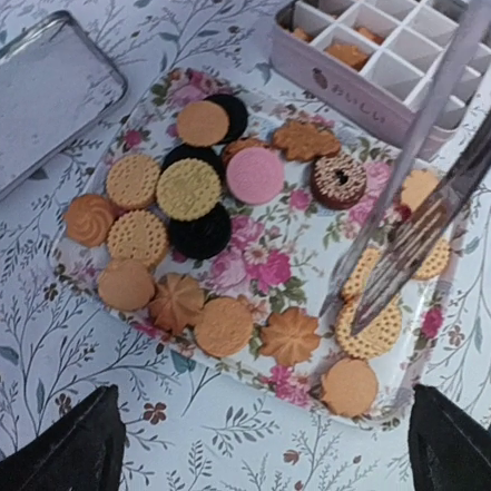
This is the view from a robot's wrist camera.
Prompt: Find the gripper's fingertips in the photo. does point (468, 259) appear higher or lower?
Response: Higher.

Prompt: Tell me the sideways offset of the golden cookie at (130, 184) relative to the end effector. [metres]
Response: Left 0.106 metres.

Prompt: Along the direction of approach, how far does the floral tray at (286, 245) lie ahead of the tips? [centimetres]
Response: 18.4 centimetres.

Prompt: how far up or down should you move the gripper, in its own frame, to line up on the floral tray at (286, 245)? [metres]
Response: Down 0.052 metres.

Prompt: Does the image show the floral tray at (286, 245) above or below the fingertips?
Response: Above.

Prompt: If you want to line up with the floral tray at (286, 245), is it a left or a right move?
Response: Right.

